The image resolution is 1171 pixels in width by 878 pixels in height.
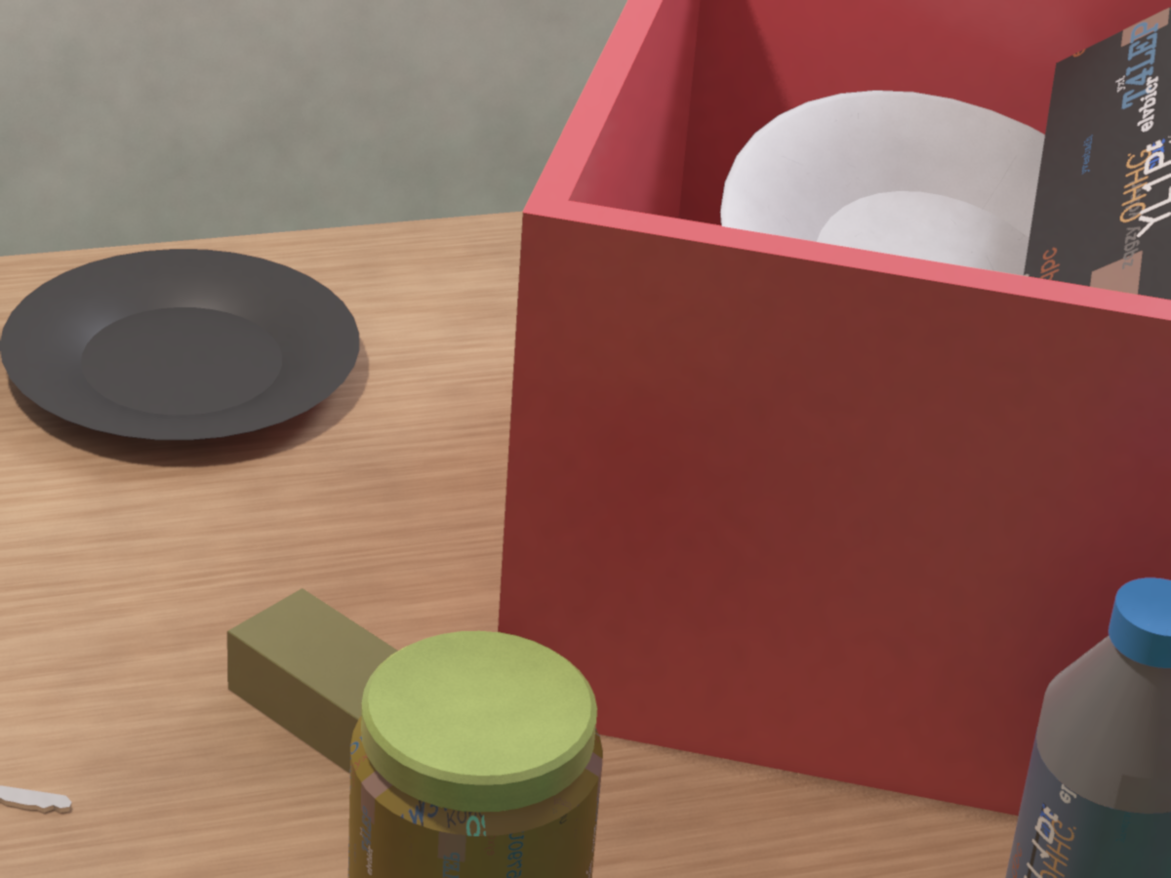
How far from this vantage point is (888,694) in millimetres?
953

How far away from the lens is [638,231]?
34.26 inches

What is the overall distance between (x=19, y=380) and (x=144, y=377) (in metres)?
0.058

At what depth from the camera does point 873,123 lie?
107.5cm

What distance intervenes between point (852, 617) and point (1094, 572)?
0.291 feet

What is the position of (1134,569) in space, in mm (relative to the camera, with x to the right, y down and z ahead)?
(189, 45, 901)

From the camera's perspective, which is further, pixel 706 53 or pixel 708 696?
pixel 706 53

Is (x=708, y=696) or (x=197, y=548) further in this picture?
(x=197, y=548)

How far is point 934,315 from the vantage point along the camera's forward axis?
863mm

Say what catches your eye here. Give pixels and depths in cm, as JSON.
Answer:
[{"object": "jar", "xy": [474, 763], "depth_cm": 79.8}]

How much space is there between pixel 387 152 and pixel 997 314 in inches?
28.33

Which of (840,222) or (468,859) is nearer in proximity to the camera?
(468,859)

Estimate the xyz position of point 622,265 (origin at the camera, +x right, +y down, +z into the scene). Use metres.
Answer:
(0.012, -0.058, 0.879)

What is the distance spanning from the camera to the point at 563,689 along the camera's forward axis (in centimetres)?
83.0

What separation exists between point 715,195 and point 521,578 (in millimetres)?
288

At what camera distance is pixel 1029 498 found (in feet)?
2.934

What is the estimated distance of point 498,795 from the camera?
0.796 m

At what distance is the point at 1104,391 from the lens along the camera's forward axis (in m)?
0.865
